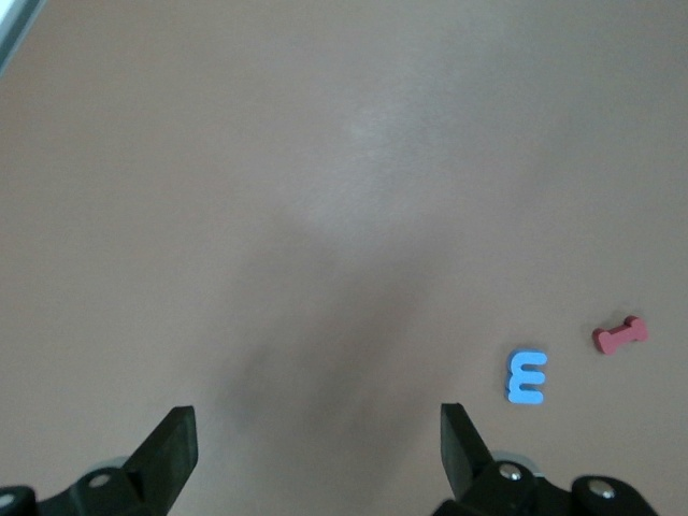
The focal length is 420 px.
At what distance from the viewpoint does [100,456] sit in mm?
303

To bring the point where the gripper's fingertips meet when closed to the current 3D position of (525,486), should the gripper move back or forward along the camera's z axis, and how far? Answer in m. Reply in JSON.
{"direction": "back", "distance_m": 0.065}

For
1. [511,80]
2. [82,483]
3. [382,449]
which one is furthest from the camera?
[382,449]

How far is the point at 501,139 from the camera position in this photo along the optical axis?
0.279 metres

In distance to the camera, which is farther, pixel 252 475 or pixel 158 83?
pixel 252 475

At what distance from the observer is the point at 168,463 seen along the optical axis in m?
0.125

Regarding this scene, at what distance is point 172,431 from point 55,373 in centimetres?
23.3

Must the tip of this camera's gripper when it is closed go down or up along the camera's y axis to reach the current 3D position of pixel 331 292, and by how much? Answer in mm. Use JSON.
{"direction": "up", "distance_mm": 37}

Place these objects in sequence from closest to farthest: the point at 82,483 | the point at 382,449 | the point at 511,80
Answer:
the point at 82,483, the point at 511,80, the point at 382,449

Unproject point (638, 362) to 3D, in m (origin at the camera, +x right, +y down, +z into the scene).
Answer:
(0.205, 0.072, 0.289)

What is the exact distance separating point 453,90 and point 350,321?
17.1cm

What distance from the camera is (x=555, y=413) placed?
0.293 meters

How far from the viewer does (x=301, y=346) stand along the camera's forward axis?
0.961 ft

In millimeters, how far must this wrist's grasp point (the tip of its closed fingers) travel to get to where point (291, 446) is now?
158

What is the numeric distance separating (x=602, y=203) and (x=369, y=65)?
18.3cm

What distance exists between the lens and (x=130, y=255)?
0.951 ft

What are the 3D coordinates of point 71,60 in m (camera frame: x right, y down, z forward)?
(-0.187, -0.135, 0.280)

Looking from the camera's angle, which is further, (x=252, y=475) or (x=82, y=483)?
(x=252, y=475)

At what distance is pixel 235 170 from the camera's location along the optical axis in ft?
0.931

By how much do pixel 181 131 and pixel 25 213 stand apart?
0.411 ft

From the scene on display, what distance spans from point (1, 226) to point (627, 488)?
14.62 inches

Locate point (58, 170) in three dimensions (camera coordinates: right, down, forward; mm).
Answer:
(-199, -62, 286)

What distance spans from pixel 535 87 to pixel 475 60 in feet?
0.145

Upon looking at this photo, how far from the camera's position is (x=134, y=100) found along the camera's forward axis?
28.1 cm

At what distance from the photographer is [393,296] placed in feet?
0.947

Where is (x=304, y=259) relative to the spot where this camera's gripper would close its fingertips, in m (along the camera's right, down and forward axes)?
(-0.018, -0.060, 0.124)
